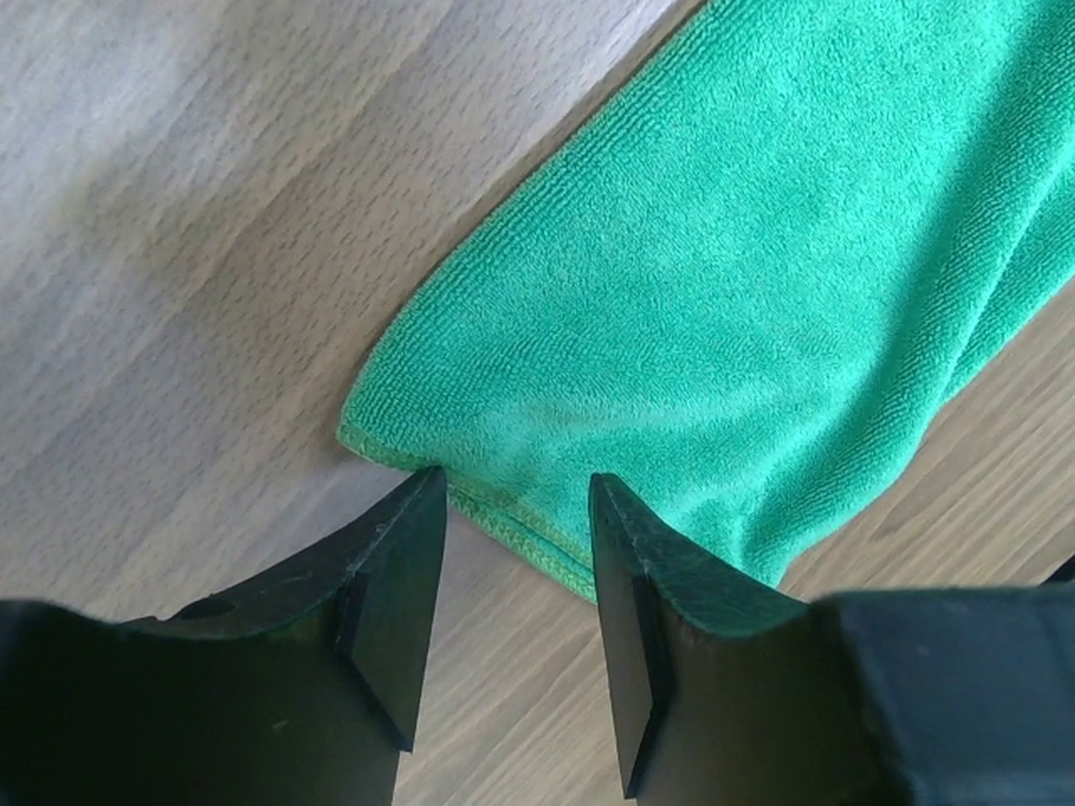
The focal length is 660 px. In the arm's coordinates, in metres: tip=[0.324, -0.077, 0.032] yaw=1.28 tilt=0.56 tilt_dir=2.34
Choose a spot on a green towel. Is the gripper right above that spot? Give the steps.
Green towel: at (726, 309)
Spot straight below the gripper: (500, 454)
Offset right in the image ≈ 0.060 m
Offset up in the image ≈ 0.031 m
Image right, in the arm's axes = (cos(yaw), sin(yaw)) = (cos(1.28), sin(1.28)) = (0.287, 0.958)
Image up, in the arm's axes = (-sin(yaw), cos(yaw)) = (-0.958, 0.287)
Move = offset right · image right + offset up · image up = 0.060 · (0.287, 0.958) + 0.031 · (-0.958, 0.287) = (-0.012, 0.066) m
Target = tip + move = (0.324, -0.077) + (-0.012, 0.066) = (0.312, -0.011) m
Length of the move = √((-0.012)² + 0.066²) = 0.067 m
Lined up (within 0.02 m)? 0.067 ≥ 0.02, so no
